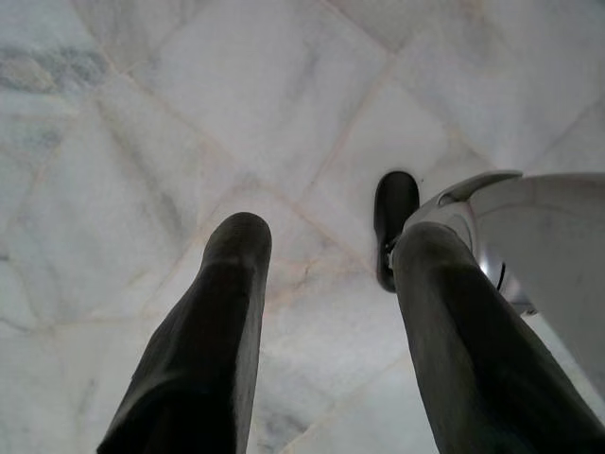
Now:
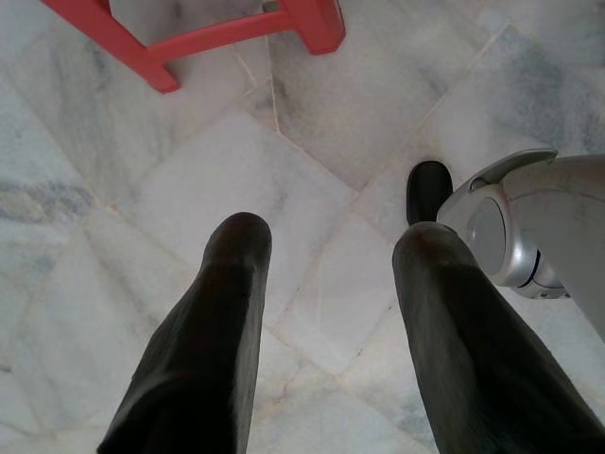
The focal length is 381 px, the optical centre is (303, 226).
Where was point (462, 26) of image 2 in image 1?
out of view
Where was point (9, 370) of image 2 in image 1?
[7, 258]
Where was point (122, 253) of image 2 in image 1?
[136, 125]
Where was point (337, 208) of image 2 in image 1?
[370, 72]
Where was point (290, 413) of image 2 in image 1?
[310, 300]
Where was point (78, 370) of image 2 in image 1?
[82, 257]
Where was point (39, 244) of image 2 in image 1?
[46, 117]
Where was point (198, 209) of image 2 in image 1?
[222, 74]
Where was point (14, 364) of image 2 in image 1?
[13, 252]
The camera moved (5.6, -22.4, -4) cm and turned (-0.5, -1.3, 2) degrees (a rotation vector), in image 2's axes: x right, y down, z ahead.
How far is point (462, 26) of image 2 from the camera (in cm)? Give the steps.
In image 1: out of view, so can't triangulate
Depth by eye ≈ 58.2 cm
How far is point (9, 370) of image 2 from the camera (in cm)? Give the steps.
In image 1: (7, 258)
Lens distortion: small
With the camera's turn undone = (7, 258) rotated by (0.5, 1.3, -2) degrees = (22, 264)
Parallax in y = 264 - 370 = -106 px
Pixels from centre = 264 - 226 = 38 px
Depth = (focal length * move down - pixels from centre * move ahead) / parallax = (381 * (-22.4) - 38 * (-4)) / (-106) = (-8534.4 - (-152)) / (-106) = -8382.4 / (-106) = 79.1 cm
